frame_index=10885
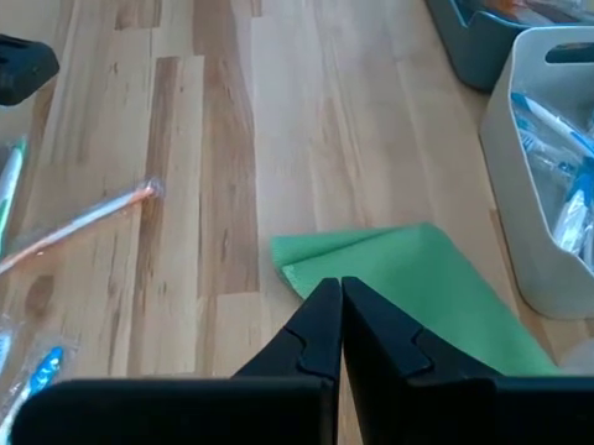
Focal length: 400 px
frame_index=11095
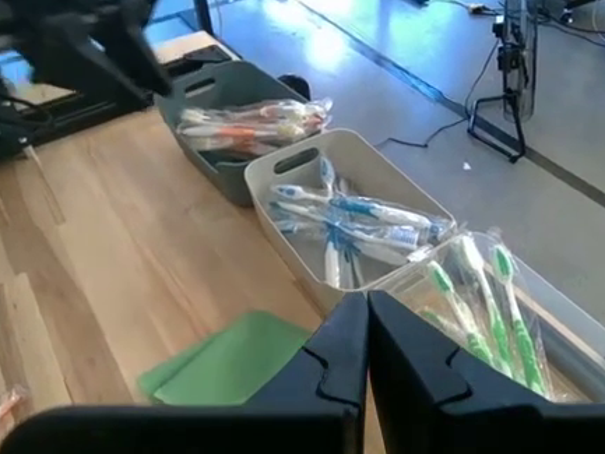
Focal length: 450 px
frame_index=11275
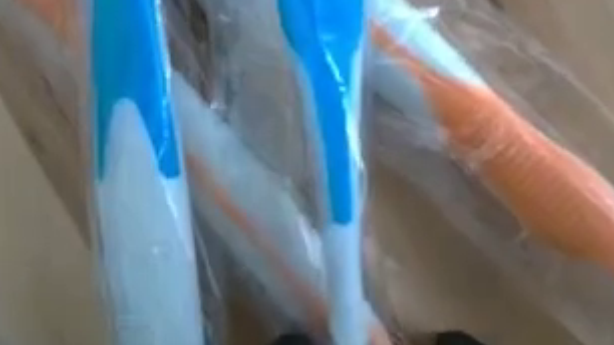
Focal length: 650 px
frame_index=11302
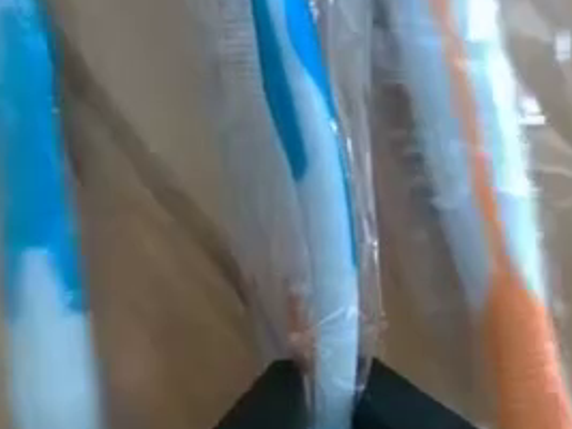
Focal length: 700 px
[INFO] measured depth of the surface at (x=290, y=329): 11 cm
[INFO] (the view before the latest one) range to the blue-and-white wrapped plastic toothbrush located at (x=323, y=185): 9 cm
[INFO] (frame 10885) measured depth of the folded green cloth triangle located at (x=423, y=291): 26 cm
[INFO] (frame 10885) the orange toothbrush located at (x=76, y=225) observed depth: 30 cm
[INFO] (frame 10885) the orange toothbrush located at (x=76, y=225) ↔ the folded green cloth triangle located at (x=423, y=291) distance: 25 cm
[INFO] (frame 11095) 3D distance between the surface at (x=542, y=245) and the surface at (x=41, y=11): 164 cm
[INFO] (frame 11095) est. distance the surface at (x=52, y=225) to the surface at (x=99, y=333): 17 cm
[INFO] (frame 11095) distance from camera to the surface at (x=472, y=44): 256 cm
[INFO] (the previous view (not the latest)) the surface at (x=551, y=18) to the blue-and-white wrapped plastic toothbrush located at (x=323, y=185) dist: 4 cm
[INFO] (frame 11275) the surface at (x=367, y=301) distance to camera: 11 cm
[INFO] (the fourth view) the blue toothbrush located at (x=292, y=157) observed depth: 10 cm
